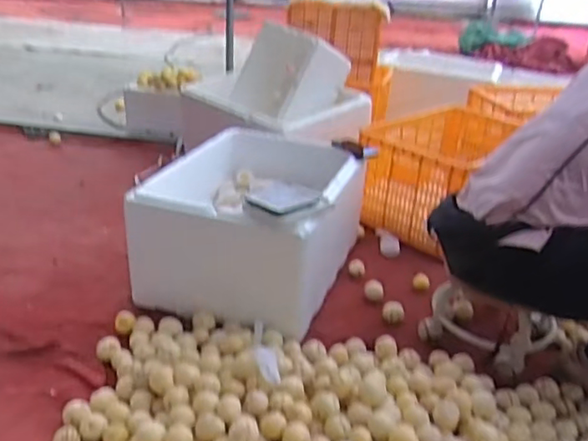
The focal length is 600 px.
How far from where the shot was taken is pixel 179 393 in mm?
1148

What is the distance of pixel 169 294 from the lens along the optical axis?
1530mm

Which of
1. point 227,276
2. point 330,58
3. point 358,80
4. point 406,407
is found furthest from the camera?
point 358,80

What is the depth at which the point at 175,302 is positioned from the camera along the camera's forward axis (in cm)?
152.7

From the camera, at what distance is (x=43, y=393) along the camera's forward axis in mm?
1204

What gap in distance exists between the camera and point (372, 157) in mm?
1879

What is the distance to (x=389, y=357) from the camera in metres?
1.279

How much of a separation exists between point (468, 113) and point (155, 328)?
1450mm

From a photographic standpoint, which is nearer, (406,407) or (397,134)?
(406,407)

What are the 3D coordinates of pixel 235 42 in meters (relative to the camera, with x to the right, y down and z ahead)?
(-0.257, -0.790, 2.679)

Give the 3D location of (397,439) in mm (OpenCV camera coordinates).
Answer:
(180, 380, 1047)

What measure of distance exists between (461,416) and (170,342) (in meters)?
0.627

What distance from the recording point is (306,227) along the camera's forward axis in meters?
1.296

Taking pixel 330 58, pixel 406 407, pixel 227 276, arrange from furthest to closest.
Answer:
pixel 330 58, pixel 227 276, pixel 406 407

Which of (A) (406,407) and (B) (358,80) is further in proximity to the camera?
(B) (358,80)

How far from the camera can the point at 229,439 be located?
1.047 m

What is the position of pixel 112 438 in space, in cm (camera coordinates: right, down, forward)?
(-33.2, 39.9, 110.3)

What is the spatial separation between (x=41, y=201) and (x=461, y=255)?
4.671 feet

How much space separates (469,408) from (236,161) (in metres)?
0.991

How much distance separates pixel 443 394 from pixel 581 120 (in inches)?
23.39

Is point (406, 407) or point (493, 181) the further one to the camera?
point (493, 181)

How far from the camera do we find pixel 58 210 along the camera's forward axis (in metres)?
1.984

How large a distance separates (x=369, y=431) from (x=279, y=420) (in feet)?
0.541
